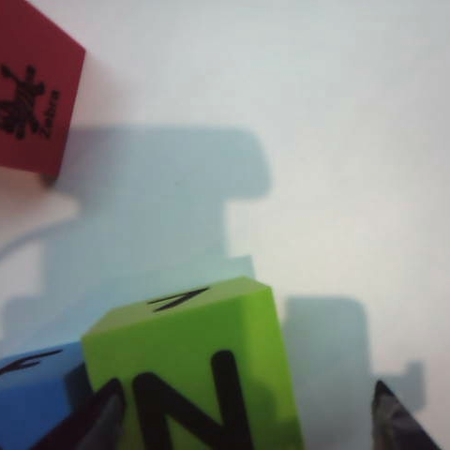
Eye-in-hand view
What's the distance from the claw tips to the red block near column 31, row 61? Measure in cm. Just the number.
Answer: 12.0
